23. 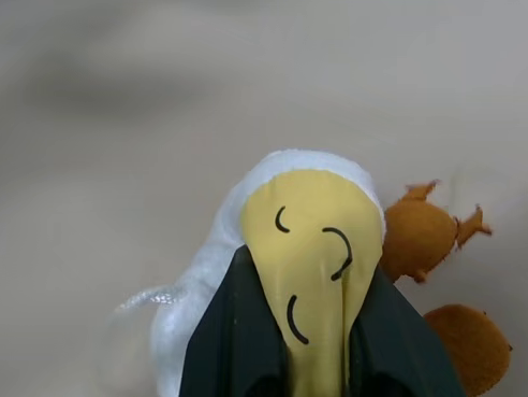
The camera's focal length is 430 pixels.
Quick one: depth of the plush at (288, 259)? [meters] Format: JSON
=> {"answer_m": 0.070}
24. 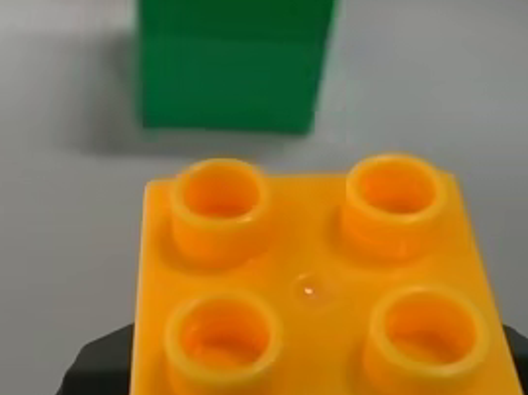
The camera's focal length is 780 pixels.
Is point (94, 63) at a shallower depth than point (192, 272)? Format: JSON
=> {"answer": false}
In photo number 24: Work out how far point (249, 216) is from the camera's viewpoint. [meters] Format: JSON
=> {"answer_m": 0.074}
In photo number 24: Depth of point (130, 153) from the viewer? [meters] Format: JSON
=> {"answer_m": 0.134}
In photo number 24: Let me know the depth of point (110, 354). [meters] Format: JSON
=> {"answer_m": 0.080}
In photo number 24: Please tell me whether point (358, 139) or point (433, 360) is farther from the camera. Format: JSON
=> {"answer": "point (358, 139)"}
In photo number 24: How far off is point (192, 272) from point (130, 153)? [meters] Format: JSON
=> {"answer_m": 0.064}
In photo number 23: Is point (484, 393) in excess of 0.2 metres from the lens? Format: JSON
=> {"answer": false}
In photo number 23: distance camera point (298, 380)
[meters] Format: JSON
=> {"answer_m": 0.063}
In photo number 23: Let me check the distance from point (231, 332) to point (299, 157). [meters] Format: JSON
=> {"answer_m": 0.040}
